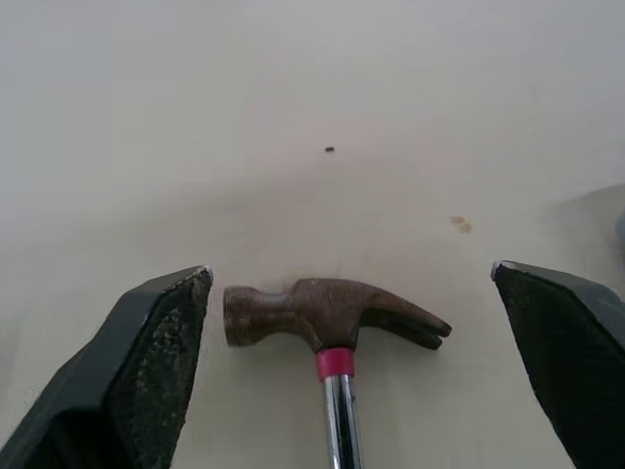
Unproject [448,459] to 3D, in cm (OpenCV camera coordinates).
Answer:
(3.9, 6.3, 11.7)

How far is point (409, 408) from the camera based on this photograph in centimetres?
12.8

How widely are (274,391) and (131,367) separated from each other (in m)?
0.075

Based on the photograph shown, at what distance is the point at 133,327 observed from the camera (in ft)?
0.222

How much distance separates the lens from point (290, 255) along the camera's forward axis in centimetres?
16.1

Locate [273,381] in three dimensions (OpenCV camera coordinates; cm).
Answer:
(-1.2, 4.6, 13.2)

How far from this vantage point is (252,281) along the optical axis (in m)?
0.154

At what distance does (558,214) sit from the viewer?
0.557ft

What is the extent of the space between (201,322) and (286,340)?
49 millimetres

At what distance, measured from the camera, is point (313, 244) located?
16.4cm

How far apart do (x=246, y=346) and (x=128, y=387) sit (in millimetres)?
75

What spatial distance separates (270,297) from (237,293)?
0.011m

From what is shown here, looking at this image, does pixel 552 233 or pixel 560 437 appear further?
pixel 552 233

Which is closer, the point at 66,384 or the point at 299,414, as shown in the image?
the point at 66,384

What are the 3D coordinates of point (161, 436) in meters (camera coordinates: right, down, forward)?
(-0.025, 0.034, 0.070)

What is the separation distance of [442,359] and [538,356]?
0.178ft

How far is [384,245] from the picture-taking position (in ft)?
0.536

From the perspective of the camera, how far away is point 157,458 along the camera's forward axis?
6.8cm

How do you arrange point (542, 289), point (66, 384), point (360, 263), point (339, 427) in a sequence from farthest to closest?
point (360, 263) > point (339, 427) > point (542, 289) > point (66, 384)

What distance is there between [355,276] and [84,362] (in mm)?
106

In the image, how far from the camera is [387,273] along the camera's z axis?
15.6cm

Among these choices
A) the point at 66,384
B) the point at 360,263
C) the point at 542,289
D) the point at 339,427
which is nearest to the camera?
the point at 66,384

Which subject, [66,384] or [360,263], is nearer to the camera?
[66,384]
